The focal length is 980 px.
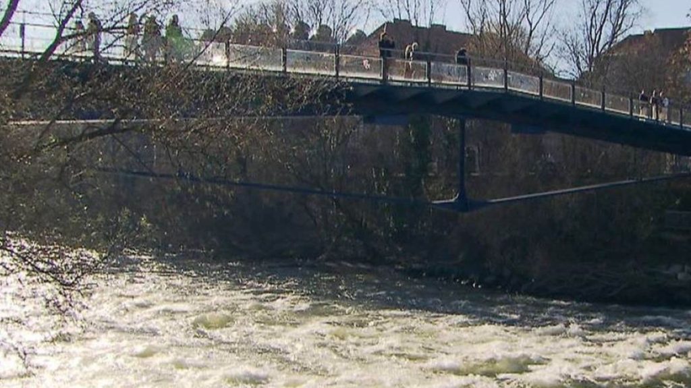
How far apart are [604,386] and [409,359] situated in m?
3.68

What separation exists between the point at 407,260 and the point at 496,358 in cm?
1807

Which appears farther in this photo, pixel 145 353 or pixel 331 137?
pixel 331 137

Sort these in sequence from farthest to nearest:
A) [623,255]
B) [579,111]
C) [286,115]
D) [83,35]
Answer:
1. [623,255]
2. [579,111]
3. [286,115]
4. [83,35]

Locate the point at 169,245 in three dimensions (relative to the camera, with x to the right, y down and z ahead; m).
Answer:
(-7.32, 2.15, 40.66)

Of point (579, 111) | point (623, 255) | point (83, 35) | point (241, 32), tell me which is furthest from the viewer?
point (623, 255)

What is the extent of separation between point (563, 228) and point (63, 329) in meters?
21.9

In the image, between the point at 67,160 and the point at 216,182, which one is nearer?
the point at 67,160

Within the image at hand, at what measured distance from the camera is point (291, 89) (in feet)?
60.1

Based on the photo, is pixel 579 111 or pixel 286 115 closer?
pixel 286 115

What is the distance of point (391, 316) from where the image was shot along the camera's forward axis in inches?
939

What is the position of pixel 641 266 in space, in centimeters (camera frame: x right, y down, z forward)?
(1007, 246, 3338)

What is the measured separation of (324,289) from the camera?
29.1 metres

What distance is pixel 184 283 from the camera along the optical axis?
29016mm

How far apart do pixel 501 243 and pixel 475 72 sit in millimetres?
11694

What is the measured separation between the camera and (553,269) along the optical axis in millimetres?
32875

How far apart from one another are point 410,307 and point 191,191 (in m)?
20.1

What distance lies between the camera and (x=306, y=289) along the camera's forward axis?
2909 centimetres

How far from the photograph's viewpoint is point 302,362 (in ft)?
59.4

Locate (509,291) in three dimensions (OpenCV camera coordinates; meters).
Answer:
(5.09, 3.04, 30.50)

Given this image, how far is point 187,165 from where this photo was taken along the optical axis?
23.1 meters

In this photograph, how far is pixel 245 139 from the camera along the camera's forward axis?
38.1 ft

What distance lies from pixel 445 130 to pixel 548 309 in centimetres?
1473
